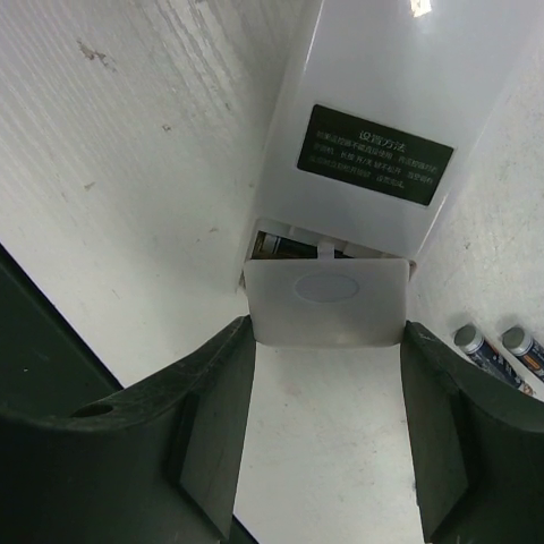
**Guess the length of the small dark label located at (x=357, y=152). [centimetres] Roughly is fine. Number only.**
4

**Give the depth of the small dark label located at (x=357, y=152) relative to the camera. [centimetres] Roughly is fine. Number only.**
11

